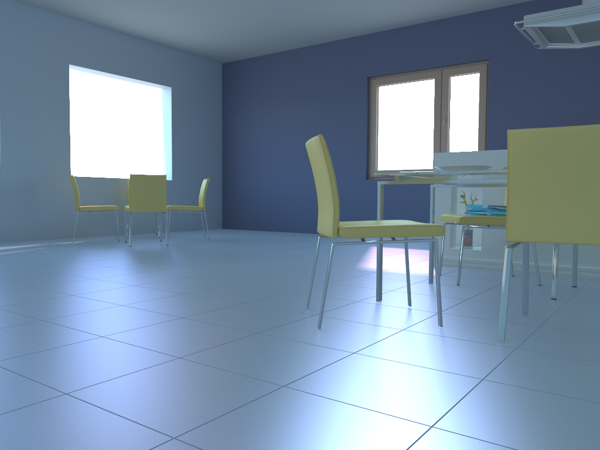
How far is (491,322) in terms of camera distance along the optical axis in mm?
1999

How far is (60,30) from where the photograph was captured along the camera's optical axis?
5.80 m

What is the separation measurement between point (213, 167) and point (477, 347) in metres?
6.52

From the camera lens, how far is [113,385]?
1.30 m

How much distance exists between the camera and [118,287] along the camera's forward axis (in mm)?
2730

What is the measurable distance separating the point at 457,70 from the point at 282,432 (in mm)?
5524

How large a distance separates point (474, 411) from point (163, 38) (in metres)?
6.51

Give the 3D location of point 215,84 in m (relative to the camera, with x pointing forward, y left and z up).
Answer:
(7.76, 1.26, 2.11)

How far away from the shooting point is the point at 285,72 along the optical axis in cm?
716

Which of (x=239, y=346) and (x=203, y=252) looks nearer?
(x=239, y=346)

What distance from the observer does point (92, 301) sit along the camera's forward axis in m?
2.36

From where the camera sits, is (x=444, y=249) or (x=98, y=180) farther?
(x=98, y=180)

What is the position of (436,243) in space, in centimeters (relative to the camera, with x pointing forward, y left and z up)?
(188, -49, -7)

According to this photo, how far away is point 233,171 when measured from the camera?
25.6 feet

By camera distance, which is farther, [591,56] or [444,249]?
[591,56]

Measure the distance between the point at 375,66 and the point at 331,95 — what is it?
0.69m

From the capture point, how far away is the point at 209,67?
25.1 ft

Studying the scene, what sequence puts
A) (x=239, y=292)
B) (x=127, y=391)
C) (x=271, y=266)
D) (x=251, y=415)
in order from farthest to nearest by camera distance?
(x=271, y=266)
(x=239, y=292)
(x=127, y=391)
(x=251, y=415)

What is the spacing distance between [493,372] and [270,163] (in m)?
6.17

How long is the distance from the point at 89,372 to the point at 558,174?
4.91ft

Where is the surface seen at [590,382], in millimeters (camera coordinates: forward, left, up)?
(1344, -753, -409)

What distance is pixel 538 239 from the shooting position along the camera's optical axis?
1.68 m

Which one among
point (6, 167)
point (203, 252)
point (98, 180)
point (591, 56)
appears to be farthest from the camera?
point (98, 180)
